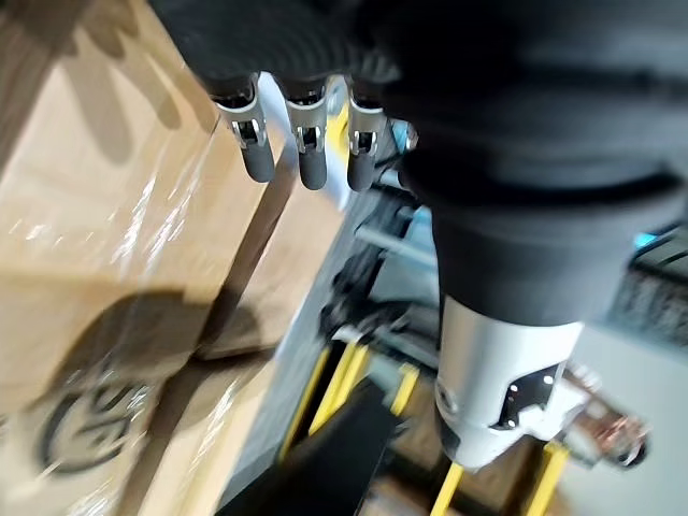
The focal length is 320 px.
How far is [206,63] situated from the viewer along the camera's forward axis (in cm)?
8.1

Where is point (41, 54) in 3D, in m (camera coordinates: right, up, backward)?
(-0.116, 0.079, -0.118)

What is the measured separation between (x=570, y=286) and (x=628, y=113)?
1.47 inches

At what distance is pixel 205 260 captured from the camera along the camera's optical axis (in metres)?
0.239

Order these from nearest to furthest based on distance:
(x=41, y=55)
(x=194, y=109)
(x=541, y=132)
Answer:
(x=541, y=132), (x=41, y=55), (x=194, y=109)

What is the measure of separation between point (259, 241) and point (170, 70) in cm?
15.0

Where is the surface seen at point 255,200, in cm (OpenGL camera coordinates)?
(-8.0, 5.4, -26.5)

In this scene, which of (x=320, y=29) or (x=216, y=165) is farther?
(x=216, y=165)

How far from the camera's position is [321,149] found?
0.491ft

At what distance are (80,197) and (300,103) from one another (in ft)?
0.367

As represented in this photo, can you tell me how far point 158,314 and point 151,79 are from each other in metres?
0.141

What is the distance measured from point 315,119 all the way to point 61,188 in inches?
4.50

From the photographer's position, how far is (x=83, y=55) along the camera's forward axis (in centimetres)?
13.0

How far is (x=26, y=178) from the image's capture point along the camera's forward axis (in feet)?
0.420

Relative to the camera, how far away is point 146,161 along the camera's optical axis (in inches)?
6.73

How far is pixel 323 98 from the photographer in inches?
5.04

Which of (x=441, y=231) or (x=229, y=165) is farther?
(x=229, y=165)

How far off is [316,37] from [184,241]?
18.5cm

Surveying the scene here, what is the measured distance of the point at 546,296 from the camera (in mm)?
74

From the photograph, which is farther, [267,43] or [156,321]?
[156,321]

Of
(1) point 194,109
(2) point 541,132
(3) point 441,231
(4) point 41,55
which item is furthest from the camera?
(1) point 194,109

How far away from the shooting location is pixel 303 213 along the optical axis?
0.330 meters

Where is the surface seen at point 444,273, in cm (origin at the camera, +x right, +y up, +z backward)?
(2.5, -0.2, -8.8)
